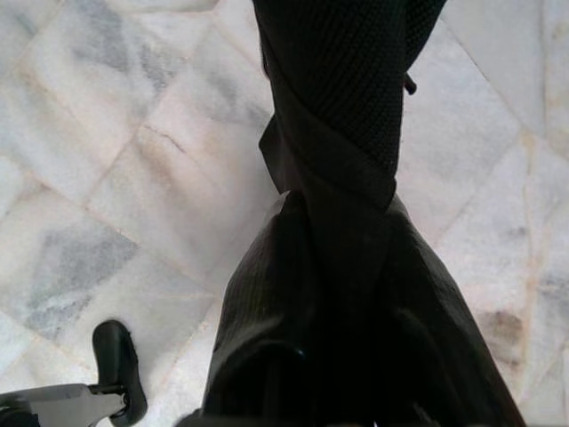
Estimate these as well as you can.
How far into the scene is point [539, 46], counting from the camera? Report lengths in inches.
29.0 in.
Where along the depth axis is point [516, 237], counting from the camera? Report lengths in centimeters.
71.6 cm.
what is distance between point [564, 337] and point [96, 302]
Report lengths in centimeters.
91.3 cm.
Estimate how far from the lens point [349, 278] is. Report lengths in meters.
0.061 m.
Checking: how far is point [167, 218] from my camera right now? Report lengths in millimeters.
685 mm.
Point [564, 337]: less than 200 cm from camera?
Yes.
